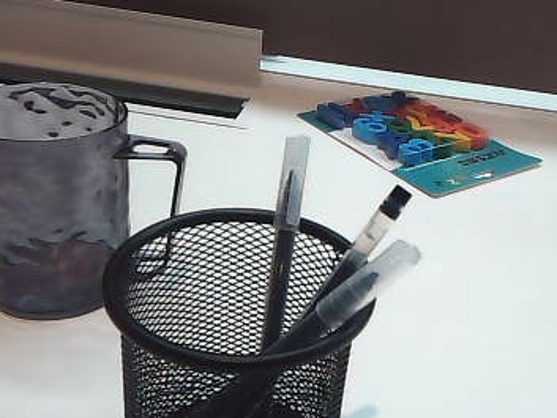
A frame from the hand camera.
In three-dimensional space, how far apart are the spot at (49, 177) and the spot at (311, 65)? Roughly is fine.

45 cm

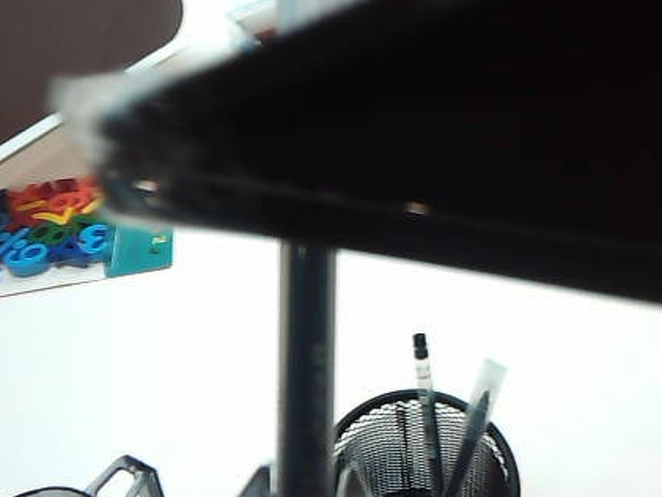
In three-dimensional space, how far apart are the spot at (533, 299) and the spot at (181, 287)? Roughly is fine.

26 cm

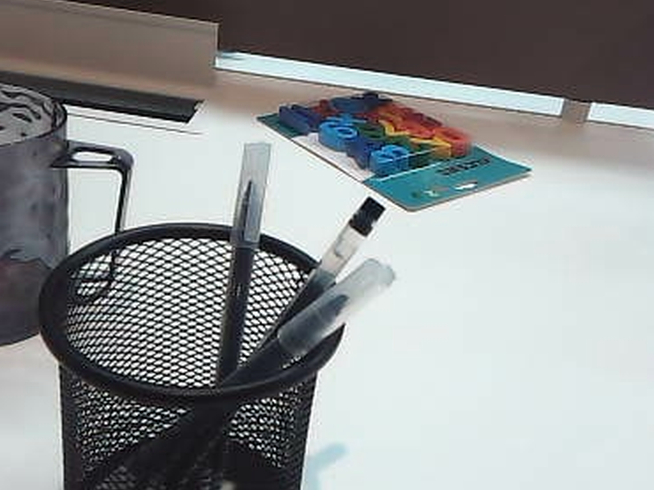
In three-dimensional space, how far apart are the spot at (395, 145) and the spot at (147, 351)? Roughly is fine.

35 cm

